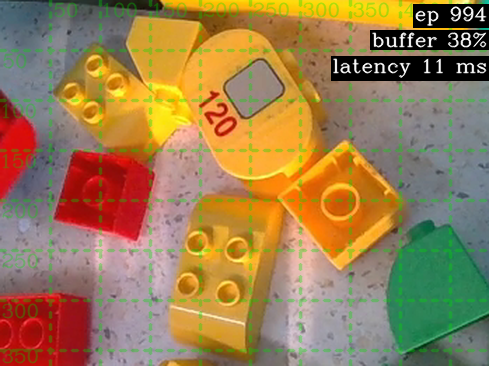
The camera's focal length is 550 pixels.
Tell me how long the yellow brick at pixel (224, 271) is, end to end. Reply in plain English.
At full length, the yellow brick at pixel (224, 271) measures close to 6 cm.
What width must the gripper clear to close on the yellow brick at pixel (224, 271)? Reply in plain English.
The estimated width of the yellow brick at pixel (224, 271) is 4 cm.
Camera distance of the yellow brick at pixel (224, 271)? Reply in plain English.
From the lens, the yellow brick at pixel (224, 271) is about 20 cm away.
